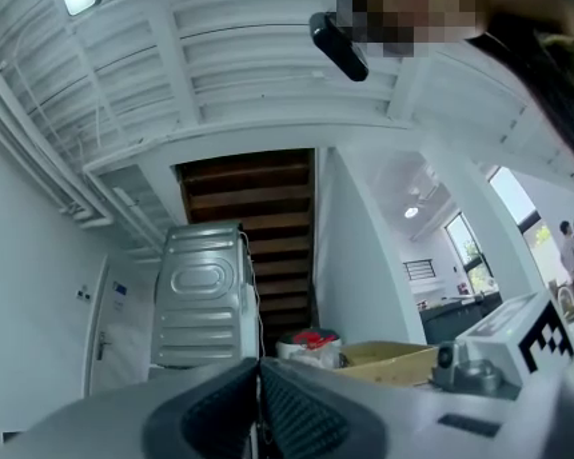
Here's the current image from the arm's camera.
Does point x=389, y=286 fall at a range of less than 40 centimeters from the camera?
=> No.
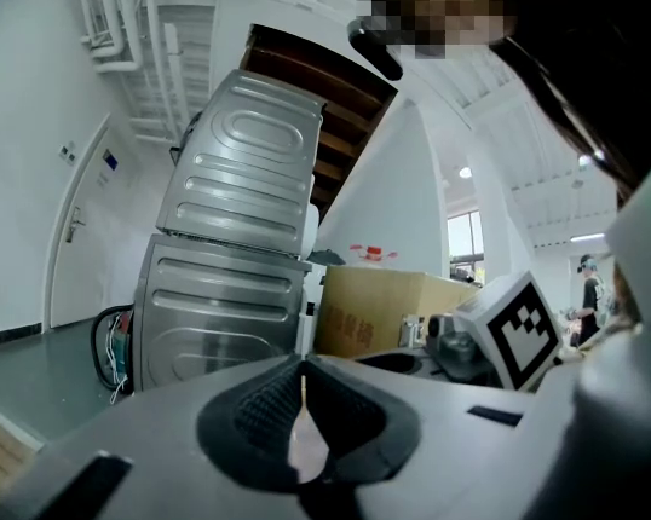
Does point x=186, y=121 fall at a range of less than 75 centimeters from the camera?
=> No.
